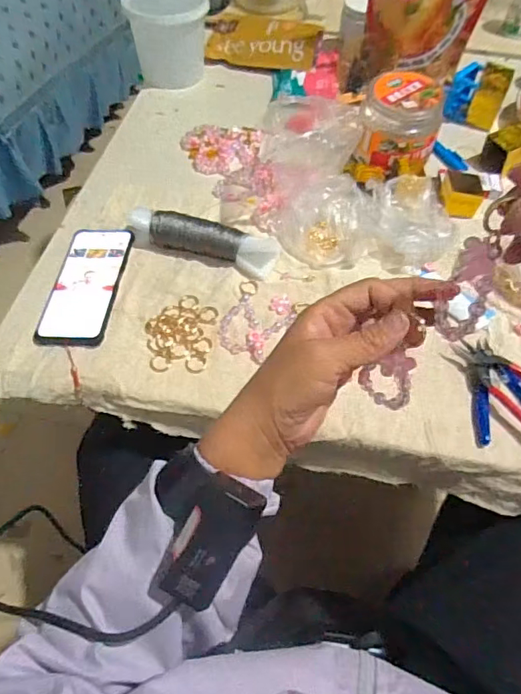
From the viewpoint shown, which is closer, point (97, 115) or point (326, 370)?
point (326, 370)

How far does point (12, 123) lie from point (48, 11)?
12.66 inches

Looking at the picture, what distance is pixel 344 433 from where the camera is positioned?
1.594 ft

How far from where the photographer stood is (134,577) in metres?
0.28

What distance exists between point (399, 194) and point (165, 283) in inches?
13.04

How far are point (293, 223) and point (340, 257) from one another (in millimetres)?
71

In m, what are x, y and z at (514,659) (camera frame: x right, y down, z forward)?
(0.240, 0.296, 0.464)

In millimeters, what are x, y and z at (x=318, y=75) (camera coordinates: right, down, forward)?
(93, -437, 790)

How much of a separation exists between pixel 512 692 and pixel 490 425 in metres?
0.24

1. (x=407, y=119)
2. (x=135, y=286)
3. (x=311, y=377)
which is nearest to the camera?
(x=311, y=377)

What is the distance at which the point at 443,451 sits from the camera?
1.572 feet

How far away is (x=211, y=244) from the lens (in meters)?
0.58

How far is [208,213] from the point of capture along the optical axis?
644 mm

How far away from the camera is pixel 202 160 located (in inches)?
27.61

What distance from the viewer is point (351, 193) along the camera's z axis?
61.0cm

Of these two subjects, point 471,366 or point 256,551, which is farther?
point 471,366

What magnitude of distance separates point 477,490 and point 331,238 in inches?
13.06

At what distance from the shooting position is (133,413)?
513mm

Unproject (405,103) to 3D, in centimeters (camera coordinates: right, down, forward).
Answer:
(18.5, -31.1, 62.7)

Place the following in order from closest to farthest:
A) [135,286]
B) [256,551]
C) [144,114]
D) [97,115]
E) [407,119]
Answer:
[256,551]
[135,286]
[407,119]
[144,114]
[97,115]

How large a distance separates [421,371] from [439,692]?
29.7 cm

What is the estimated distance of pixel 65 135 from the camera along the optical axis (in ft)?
4.25

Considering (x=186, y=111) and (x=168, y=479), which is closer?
(x=168, y=479)
